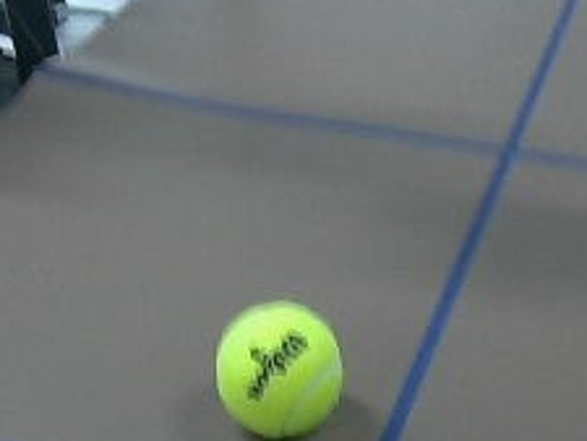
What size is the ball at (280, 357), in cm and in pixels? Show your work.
Actual size ≈ 7.2 cm
Opposite edges: (280, 301), (280, 437)
Size in pixels = 437 - 301 = 136 px
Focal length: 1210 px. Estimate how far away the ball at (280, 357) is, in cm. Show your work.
Distance from the camera = focal length * actual size / size in pixels = 1210 * 7.2 / 136 = 64.1 cm
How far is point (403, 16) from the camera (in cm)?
111.8
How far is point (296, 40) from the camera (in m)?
1.08
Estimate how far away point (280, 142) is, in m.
0.93
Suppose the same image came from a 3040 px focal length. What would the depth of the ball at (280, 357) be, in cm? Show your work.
Distance from the camera = focal length * actual size / size in pixels = 3040 * 7.2 / 136 = 160.9 cm
